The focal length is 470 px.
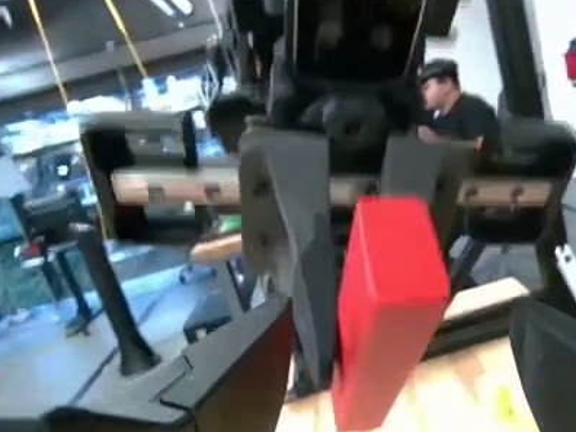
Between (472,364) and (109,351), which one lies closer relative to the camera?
(472,364)

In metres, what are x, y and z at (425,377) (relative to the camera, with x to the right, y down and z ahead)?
(0.182, 0.214, 0.595)

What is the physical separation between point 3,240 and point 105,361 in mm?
1686

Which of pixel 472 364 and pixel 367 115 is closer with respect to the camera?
pixel 367 115

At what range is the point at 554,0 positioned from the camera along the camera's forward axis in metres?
3.267

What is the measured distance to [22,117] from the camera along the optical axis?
4569mm

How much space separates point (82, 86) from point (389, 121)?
4.846 m

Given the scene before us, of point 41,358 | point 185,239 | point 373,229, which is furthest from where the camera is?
point 41,358

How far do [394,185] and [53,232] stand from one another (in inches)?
178.28

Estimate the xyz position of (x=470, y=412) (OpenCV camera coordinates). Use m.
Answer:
(0.206, 0.222, 0.498)

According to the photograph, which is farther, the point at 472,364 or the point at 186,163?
the point at 472,364

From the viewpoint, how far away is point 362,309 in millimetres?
93

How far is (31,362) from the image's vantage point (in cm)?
395.2

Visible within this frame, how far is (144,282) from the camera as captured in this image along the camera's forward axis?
4576mm

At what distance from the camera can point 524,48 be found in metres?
0.550

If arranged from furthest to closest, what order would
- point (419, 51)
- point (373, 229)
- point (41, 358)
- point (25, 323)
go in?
point (25, 323)
point (41, 358)
point (419, 51)
point (373, 229)

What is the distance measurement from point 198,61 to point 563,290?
13.820 feet

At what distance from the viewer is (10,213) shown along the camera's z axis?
14.395 ft

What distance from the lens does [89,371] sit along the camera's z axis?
3.370m

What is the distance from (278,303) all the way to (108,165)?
0.104 m

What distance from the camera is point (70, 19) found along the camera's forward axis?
174.55 inches

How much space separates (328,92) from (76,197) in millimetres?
4388

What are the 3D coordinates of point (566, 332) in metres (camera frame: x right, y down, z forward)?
(0.049, 0.021, 0.076)
